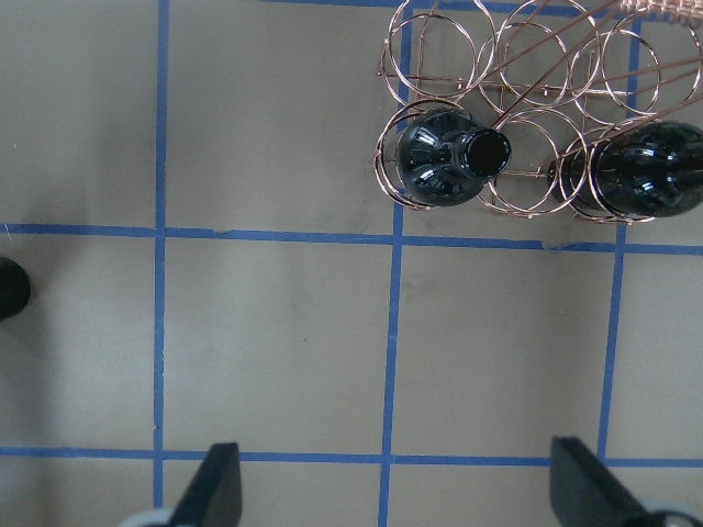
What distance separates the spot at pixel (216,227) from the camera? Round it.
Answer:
52 centimeters
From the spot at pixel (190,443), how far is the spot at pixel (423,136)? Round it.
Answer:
41 centimeters
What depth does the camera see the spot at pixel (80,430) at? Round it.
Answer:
54 centimeters
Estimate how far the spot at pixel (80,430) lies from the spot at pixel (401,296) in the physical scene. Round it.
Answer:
37 centimeters
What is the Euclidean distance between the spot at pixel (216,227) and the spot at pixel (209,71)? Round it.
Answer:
16 centimeters
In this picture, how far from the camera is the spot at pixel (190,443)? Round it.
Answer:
54 centimeters
